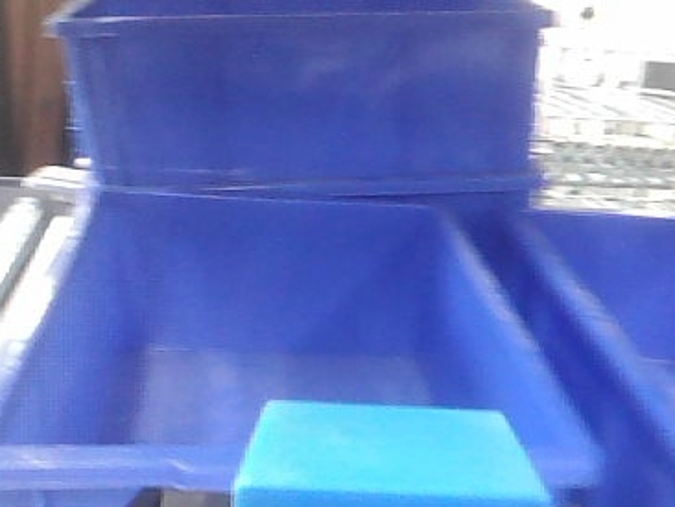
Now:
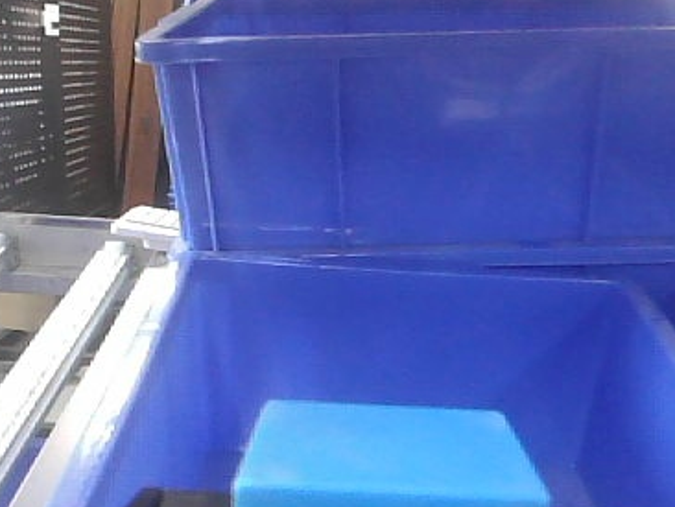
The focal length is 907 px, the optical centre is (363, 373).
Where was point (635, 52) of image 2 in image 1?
[433, 32]
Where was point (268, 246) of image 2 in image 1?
[163, 183]
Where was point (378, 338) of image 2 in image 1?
[253, 253]
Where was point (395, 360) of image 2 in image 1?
[267, 271]
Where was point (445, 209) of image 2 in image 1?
[300, 152]
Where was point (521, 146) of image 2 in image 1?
[354, 103]
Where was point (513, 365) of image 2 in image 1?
[358, 273]
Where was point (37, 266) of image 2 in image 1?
out of view
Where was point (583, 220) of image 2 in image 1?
[406, 160]
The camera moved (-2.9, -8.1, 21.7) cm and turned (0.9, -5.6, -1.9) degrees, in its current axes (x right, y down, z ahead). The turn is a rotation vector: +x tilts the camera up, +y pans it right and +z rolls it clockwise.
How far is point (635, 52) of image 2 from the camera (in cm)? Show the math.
Same point in image 1: (433, 32)
Lens distortion: small
Without the rotation = (433, 32) rotated by (-0.9, 5.6, 1.9) degrees = (534, 48)
Disparity in x = 534 − 635 = -101 px
Pixels from centre = 534 − 363 = 171 px
Depth = (focal length × move right − pixels from centre × move ahead) ÷ disparity = (907 × (-2.9) − 171 × 21.7) ÷ (-101) = (-2630.3 − 3710.7) ÷ (-101) = -6341 ÷ (-101) = 62.8 cm
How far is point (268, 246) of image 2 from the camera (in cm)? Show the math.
Same point in image 1: (163, 183)
Lens distortion: small
Without the rotation = (163, 183) rotated by (-0.9, 5.6, 1.9) degrees = (261, 196)
Disparity in y = 196 − 246 = -50 px
Pixels from centre = 196 − 373 = -177 px
Depth = (focal length × move down − pixels from centre × move ahead) ÷ disparity = (907 × (-8.1) − (-177) × 21.7) ÷ (-50) = (-7346.7 − (-3840.9)) ÷ (-50) = -3505.8 ÷ (-50) = 70.1 cm
